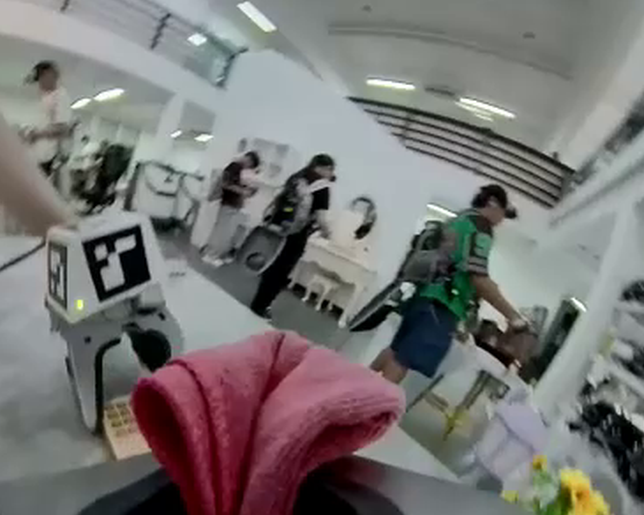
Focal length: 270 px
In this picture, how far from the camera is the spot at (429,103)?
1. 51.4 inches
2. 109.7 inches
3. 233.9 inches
3.
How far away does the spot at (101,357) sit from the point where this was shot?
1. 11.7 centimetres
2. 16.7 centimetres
2.
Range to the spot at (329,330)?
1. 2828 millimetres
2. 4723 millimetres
1.
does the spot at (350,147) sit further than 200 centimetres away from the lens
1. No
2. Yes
2.
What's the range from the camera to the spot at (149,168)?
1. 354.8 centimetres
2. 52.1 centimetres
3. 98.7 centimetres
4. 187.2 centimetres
1.
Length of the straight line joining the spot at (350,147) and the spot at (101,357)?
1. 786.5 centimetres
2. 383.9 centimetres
2.
